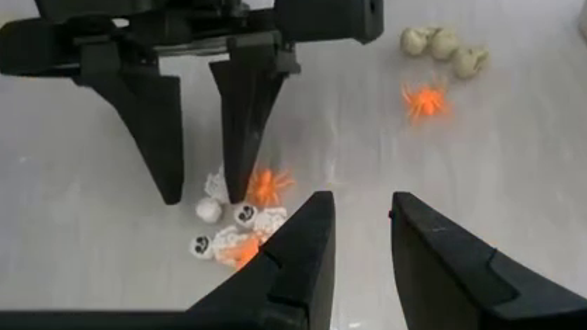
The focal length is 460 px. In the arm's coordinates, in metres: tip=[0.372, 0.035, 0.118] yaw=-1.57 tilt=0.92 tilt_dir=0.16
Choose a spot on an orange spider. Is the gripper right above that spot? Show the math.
Orange spider: at (267, 186)
Going straight down, the gripper lands at: (406, 312)
Error right in the picture ~ -0.068 m
Error up in the picture ~ 0.066 m
Picture right, in the arm's axes = (cos(yaw), sin(yaw)) = (cos(-1.57), sin(-1.57)) = (0.001, -1.000)
Picture up, in the arm's axes = (-sin(yaw), cos(yaw)) = (1.000, 0.001)
Move = error right * picture right + error up * picture up = -0.068 * (0.001, -1.000) + 0.066 * (1.000, 0.001) = (0.066, 0.068) m
Target = tip + move = (0.372, 0.035) + (0.066, 0.068) = (0.438, 0.103) m
Distance to move = sqrt(0.066**2 + 0.068**2) = 0.095 m
Lined up (within 0.02 m)? 0.095 >= 0.02, so no
